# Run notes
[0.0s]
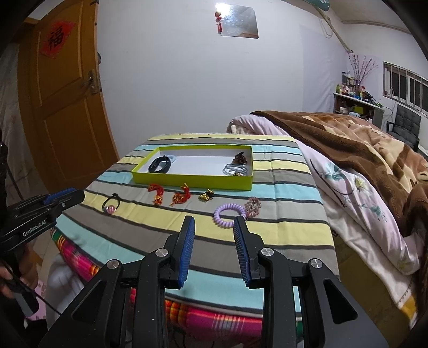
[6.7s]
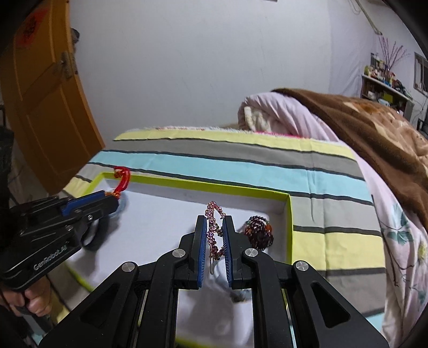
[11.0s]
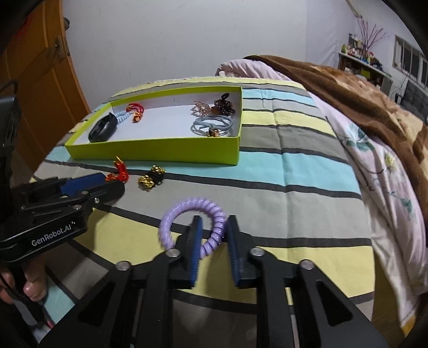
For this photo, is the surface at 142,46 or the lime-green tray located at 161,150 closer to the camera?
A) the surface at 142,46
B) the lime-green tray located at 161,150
B
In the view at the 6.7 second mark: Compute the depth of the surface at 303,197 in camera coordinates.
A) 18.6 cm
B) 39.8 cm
A
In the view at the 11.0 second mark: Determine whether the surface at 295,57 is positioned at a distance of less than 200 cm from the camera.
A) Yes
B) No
A
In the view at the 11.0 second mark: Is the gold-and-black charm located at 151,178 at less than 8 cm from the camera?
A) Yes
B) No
B
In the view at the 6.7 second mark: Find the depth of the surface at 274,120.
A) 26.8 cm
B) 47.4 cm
B
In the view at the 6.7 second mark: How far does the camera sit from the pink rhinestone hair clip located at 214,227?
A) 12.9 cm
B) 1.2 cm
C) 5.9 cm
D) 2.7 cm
A
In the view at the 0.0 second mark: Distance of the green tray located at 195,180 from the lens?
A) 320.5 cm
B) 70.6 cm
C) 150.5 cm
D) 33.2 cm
D
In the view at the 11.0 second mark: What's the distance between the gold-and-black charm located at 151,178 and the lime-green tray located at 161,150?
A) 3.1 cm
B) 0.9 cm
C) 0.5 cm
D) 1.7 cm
A
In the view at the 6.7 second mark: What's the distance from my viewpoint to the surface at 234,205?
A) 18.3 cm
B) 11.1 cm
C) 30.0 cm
A
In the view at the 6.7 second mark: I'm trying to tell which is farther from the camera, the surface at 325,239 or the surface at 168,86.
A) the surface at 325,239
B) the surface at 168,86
B
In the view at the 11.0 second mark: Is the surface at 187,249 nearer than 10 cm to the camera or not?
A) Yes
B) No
A
